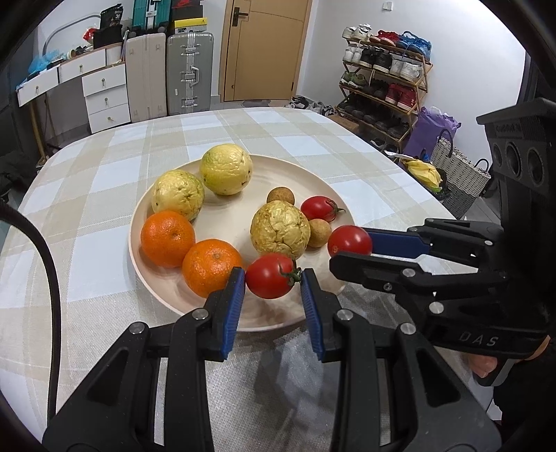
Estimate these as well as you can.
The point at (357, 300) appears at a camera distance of 0.19 m.
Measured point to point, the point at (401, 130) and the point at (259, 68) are 2.42 m apart.
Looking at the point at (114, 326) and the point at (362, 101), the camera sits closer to the point at (114, 326).
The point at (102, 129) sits 1.49 m from the camera.
